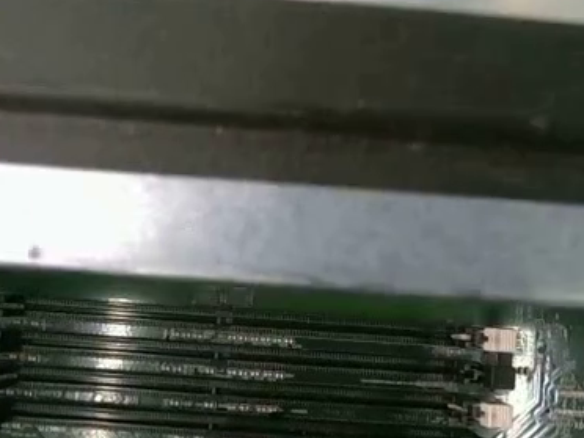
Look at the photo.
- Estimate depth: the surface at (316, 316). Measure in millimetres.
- I'd say 185 millimetres.
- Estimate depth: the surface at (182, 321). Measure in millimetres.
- I'd say 184 millimetres.
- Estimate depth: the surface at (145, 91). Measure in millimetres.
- I'd say 40 millimetres.
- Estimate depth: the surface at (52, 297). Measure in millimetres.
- I'd say 184 millimetres.
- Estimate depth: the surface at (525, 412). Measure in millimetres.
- I'd say 183 millimetres.
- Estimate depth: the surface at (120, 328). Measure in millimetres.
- I'd say 184 millimetres.
